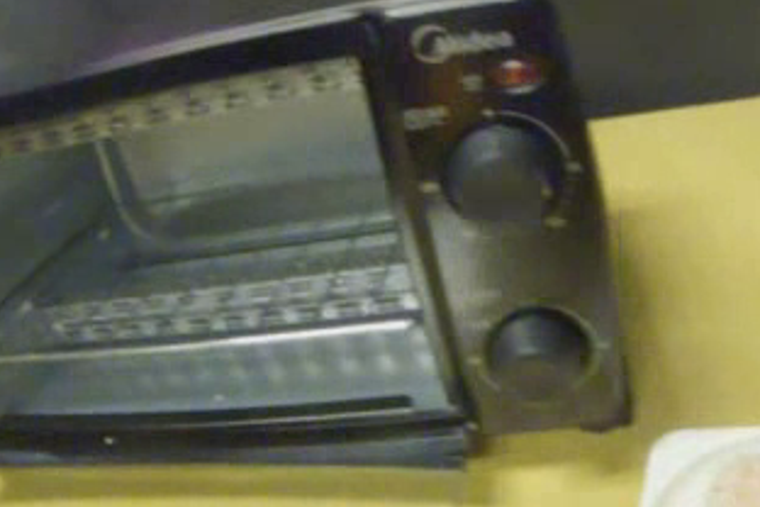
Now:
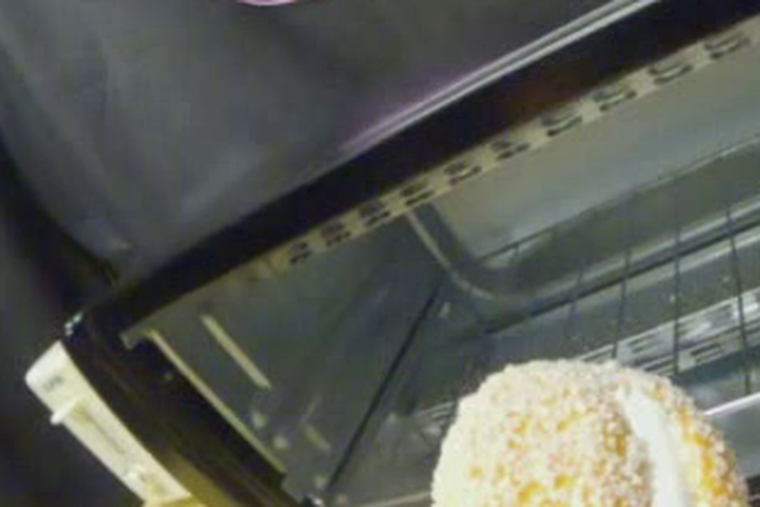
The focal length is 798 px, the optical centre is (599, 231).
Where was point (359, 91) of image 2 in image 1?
[113, 32]
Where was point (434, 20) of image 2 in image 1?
out of view
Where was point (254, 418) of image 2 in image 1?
out of view
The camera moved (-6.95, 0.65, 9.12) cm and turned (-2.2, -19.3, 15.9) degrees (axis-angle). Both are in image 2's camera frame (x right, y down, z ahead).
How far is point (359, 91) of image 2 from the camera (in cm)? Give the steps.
Same point in image 1: (113, 32)
Lens distortion: too large to triangulate
Estimated depth: about 74.0 cm
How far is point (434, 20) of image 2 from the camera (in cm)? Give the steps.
Same point in image 1: out of view, so can't triangulate
Estimated depth: about 68.9 cm
